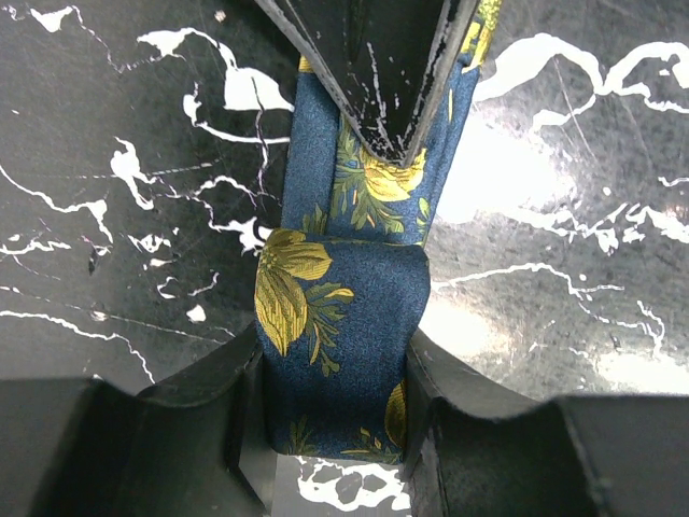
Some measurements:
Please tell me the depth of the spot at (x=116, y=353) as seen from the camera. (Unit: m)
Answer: I'd estimate 0.157 metres.
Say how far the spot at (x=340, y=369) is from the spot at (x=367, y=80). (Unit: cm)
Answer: That's roughly 7.3 centimetres.
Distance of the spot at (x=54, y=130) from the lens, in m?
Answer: The spot at (x=54, y=130) sits about 0.135 metres away.
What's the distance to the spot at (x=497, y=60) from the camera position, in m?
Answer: That's 0.133 metres.
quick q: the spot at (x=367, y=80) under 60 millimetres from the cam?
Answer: No
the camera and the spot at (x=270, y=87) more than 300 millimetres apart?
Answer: No
